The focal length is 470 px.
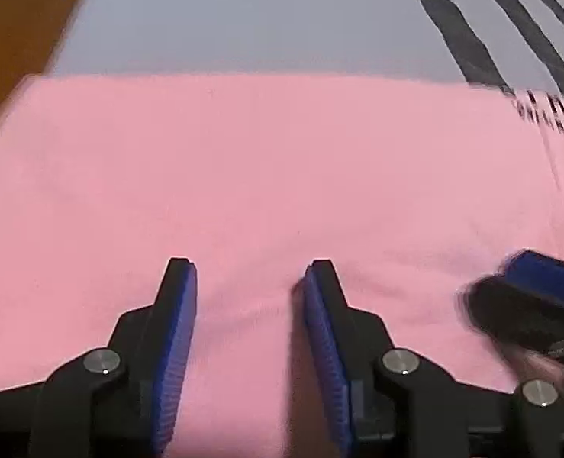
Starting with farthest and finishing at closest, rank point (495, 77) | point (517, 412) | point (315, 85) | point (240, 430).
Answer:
point (495, 77) > point (315, 85) > point (240, 430) > point (517, 412)

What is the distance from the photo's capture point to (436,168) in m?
0.17

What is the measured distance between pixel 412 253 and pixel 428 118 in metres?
0.06

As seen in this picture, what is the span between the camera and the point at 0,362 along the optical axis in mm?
96

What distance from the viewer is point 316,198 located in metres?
0.15

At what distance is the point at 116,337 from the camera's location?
8.7cm

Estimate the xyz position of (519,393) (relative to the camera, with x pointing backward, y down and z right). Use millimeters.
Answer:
(-72, 30, 41)

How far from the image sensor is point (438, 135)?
0.18m

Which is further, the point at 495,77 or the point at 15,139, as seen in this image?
the point at 495,77

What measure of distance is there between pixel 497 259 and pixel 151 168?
0.397ft

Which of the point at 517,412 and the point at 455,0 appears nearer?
the point at 517,412

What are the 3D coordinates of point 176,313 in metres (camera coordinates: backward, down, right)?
(-0.096, 0.018, -0.022)

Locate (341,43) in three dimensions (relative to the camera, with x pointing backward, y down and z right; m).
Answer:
(-0.310, -0.129, 0.043)

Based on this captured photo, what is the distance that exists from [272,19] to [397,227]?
22.7 cm

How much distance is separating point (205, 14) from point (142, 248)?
9.45 inches

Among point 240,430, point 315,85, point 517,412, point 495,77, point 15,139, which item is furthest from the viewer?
point 495,77

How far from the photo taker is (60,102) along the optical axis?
14.2 cm

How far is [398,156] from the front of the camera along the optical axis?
0.543ft

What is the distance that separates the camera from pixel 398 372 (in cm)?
7.8

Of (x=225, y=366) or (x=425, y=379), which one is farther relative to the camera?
(x=225, y=366)

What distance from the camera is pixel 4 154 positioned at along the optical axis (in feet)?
0.41

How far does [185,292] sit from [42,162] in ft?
0.21

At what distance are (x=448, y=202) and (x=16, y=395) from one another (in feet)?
0.47
